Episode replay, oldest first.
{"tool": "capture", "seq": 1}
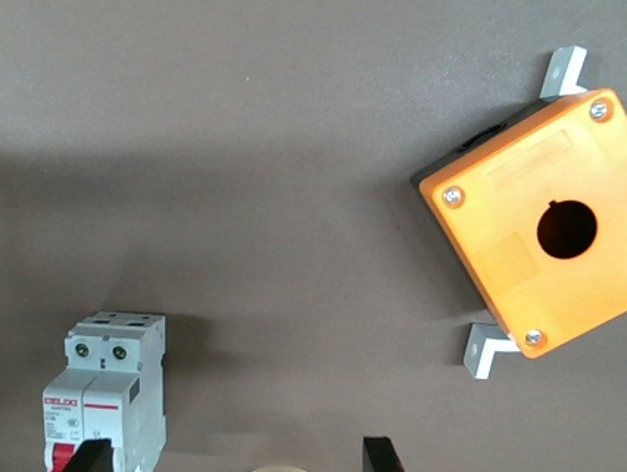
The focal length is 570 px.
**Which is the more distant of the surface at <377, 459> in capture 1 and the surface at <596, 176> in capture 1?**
The surface at <596, 176> in capture 1.

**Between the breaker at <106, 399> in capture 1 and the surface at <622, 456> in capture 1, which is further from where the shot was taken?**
The surface at <622, 456> in capture 1.

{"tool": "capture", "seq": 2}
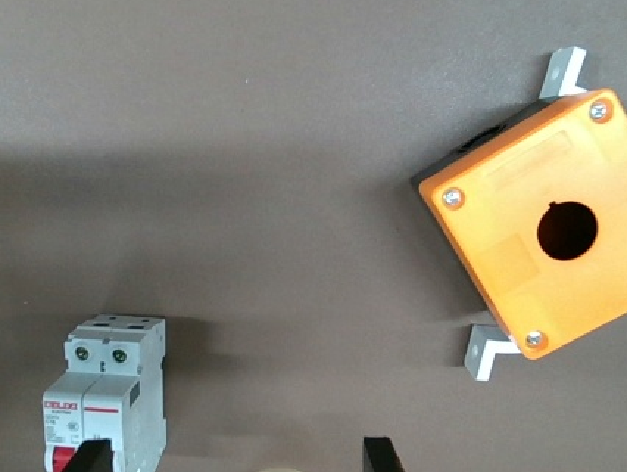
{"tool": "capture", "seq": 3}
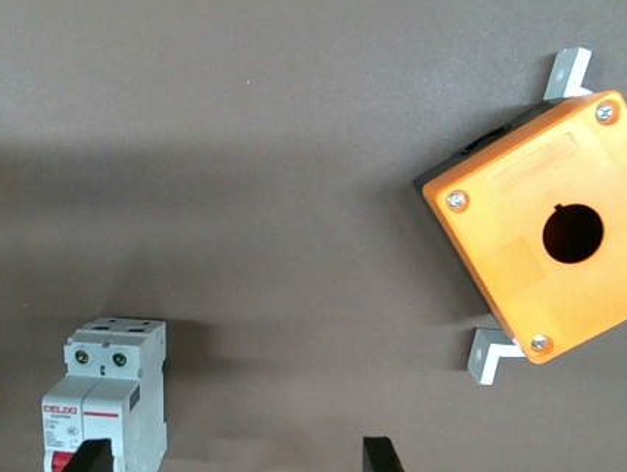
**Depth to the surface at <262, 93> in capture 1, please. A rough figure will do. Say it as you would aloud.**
Twenty-seven centimetres.

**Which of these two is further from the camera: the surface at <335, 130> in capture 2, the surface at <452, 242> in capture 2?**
The surface at <335, 130> in capture 2.

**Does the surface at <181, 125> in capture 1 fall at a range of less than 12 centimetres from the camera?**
Nope.

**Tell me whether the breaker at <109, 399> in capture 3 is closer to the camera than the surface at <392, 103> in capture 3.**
Yep.

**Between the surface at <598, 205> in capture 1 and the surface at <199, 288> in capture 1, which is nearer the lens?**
The surface at <598, 205> in capture 1.

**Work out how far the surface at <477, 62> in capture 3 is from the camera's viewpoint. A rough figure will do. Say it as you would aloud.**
Twenty-six centimetres.

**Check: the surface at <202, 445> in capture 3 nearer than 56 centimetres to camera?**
Yep.

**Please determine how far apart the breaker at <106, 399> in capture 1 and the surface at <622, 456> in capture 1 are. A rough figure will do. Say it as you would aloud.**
Twenty-six centimetres.

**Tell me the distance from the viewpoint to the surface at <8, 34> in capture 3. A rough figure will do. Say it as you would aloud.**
Twenty-seven centimetres.

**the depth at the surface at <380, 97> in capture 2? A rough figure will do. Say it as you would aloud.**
Twenty-seven centimetres.

